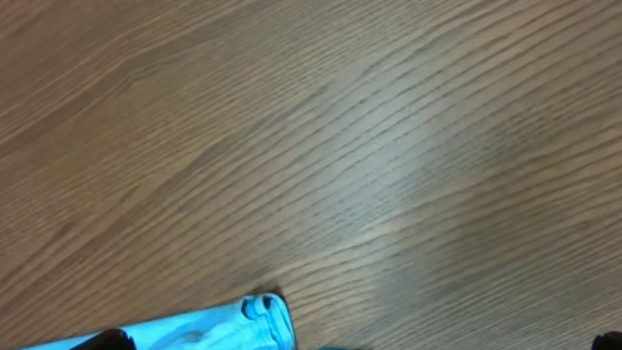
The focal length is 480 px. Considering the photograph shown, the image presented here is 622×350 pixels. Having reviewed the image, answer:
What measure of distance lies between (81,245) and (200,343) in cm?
14.7

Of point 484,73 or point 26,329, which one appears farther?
point 26,329

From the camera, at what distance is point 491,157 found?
0.371m

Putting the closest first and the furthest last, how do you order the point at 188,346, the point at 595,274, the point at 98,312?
1. the point at 595,274
2. the point at 188,346
3. the point at 98,312

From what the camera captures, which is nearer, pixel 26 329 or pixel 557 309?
pixel 557 309

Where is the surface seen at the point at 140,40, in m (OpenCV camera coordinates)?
(-0.148, -0.118, 0.441)

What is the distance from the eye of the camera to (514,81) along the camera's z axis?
0.365m

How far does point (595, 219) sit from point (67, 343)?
474 millimetres

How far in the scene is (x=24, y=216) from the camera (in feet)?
1.562

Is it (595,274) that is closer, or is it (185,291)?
(595,274)

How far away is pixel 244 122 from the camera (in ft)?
1.378

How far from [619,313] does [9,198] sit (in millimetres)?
542

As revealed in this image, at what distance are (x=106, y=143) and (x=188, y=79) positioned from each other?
0.096 meters

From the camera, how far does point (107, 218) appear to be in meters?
0.455

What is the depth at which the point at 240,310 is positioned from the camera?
1.333 ft

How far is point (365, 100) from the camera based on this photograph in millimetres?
394

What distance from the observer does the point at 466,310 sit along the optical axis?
0.379m

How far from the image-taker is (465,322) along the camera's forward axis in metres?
0.379

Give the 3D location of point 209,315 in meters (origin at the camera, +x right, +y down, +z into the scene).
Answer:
(-0.087, 0.121, 0.428)

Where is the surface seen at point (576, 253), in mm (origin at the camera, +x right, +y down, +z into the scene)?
(208, 62, 357)

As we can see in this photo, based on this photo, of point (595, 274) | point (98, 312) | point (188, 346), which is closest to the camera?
point (595, 274)

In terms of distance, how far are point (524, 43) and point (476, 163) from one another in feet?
0.328

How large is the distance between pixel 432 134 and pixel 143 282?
11.25 inches
